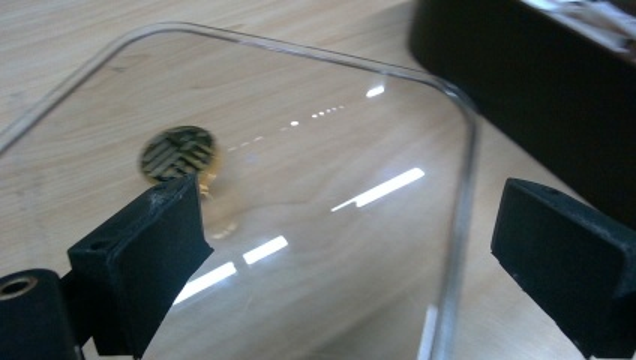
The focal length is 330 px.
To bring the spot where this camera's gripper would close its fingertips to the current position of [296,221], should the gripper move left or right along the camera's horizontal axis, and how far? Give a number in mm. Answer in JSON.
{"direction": "left", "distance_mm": 20}

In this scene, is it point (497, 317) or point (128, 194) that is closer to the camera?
point (497, 317)

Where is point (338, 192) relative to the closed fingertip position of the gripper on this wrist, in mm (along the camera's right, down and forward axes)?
(1, -1, 50)

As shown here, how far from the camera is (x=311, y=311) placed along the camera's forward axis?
13.3cm

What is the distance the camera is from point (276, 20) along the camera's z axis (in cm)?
24.9

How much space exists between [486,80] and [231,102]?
14.7 cm

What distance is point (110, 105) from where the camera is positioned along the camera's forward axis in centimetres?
20.1

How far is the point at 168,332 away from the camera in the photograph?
0.425 ft

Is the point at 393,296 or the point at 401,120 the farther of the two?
the point at 401,120

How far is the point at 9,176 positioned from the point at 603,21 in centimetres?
32.6

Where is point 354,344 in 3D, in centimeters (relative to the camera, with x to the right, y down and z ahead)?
(1.4, 6.4, 12.6)

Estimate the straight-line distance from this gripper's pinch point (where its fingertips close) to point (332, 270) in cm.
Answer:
4.3

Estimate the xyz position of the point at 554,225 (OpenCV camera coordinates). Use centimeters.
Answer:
(5.3, 1.0, 7.3)

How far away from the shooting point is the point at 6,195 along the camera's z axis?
16.7cm

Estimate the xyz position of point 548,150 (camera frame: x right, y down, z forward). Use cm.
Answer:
(11.6, -1.5, 16.3)

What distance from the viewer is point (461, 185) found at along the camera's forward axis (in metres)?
0.16

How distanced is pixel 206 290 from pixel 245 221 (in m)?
0.04

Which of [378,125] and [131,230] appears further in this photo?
[378,125]

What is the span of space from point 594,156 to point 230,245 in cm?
16.9

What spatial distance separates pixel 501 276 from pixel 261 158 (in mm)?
127

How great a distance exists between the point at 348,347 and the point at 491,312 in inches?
2.36

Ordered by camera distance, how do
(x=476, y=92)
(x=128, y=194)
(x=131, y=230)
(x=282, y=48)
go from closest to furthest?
(x=131, y=230)
(x=128, y=194)
(x=476, y=92)
(x=282, y=48)

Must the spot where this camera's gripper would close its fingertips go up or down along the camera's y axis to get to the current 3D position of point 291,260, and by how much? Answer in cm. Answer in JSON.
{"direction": "down", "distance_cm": 2.8}

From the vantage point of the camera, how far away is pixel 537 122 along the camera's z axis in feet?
0.53

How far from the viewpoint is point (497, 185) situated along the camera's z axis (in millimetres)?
164

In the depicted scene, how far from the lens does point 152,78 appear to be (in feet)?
0.70

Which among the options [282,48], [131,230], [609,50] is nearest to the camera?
[131,230]
